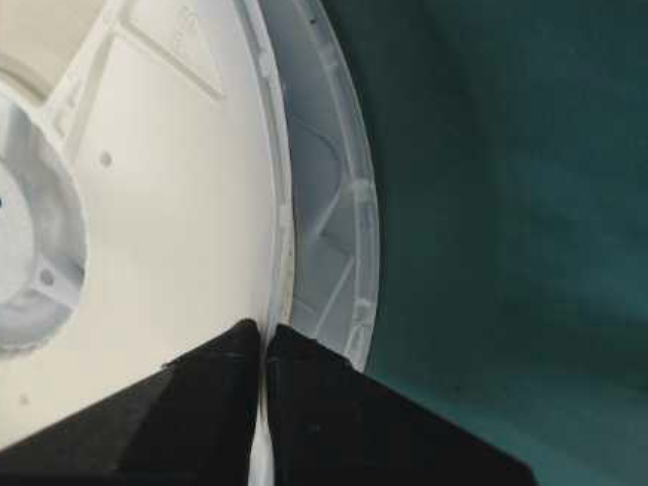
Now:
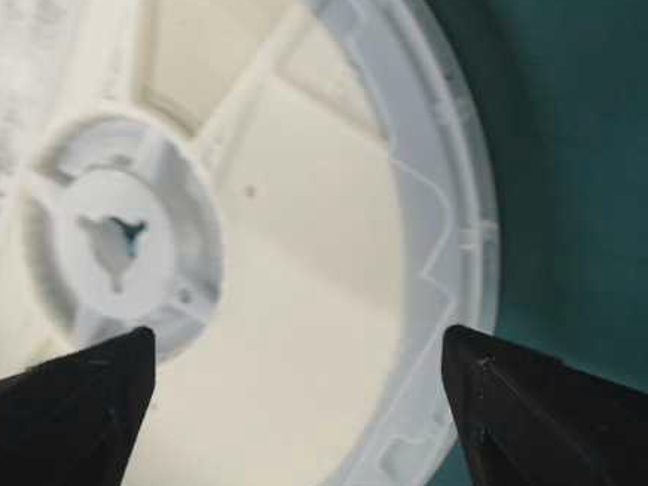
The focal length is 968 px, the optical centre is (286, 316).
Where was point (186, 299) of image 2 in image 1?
[49, 281]
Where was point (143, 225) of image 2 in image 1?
out of view
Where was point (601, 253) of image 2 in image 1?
[487, 212]
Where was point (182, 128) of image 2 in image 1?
[30, 92]
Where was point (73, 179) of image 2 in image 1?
out of view
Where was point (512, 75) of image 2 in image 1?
[380, 15]
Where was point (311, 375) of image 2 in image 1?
hidden
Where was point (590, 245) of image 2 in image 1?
[475, 205]
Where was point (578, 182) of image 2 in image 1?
[459, 133]
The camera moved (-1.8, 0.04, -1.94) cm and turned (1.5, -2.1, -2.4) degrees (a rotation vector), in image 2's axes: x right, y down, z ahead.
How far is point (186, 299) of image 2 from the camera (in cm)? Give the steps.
In image 1: (49, 281)
Lens distortion: small
Corrected for the turn = (49, 281) rotated by (-1.5, 2.1, 2.4) degrees = (88, 297)
Shift in x = 88 − 186 = -98 px
Pixels from centre = 88 − 286 = -198 px
Depth = (focal length × move right − pixels from centre × move ahead) ÷ shift = (968 × (-1.8) − (-198) × (-1.94)) ÷ (-98) = (-1742.4 − 384.12) ÷ (-98) = -2126.52 ÷ (-98) = 21.7 cm
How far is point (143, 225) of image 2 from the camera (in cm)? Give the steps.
In image 1: out of view, so can't triangulate
Depth by eye ≈ 21.8 cm
